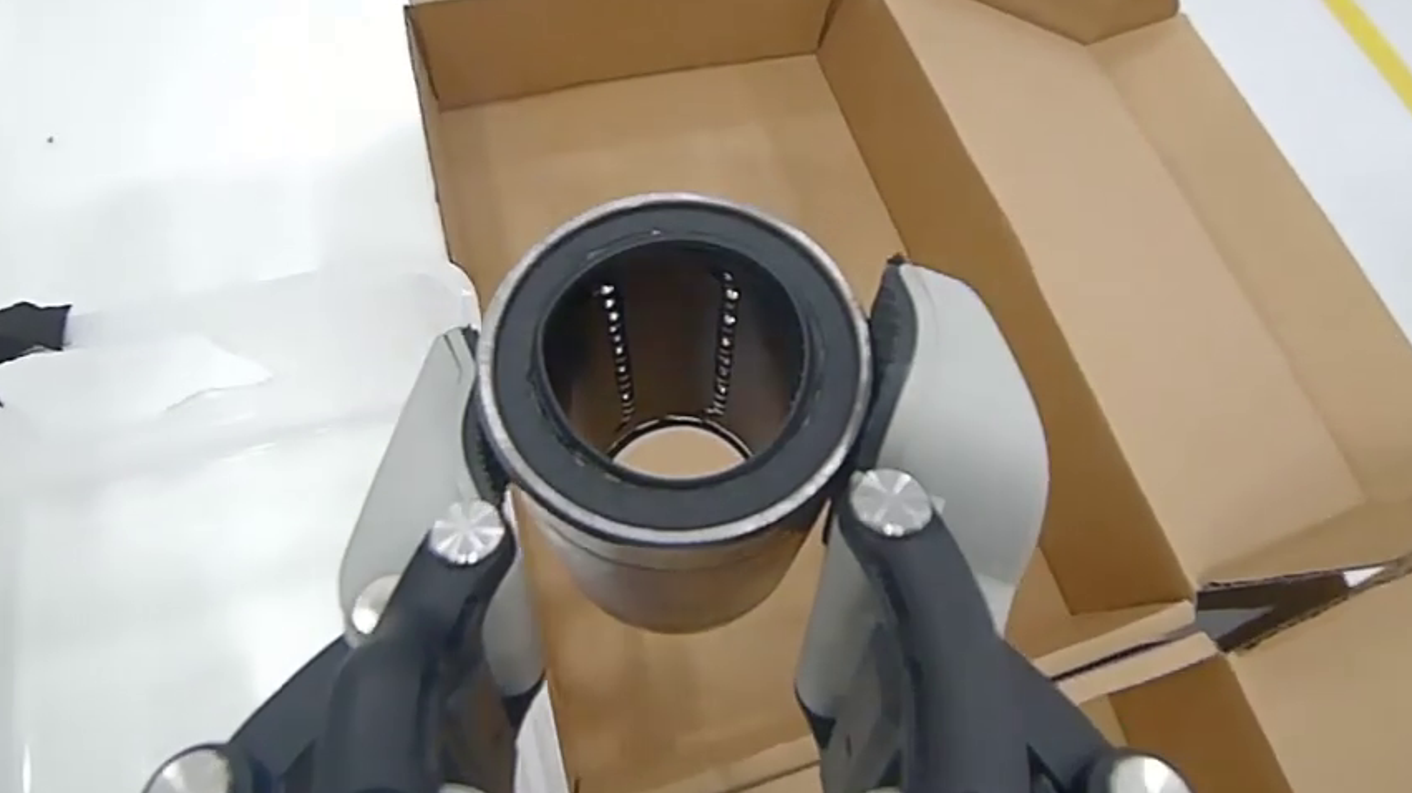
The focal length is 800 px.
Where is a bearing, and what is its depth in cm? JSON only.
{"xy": [667, 548], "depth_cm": 9.7}
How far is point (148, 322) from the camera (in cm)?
23.1
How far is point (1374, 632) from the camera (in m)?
0.28
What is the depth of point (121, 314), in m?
0.23
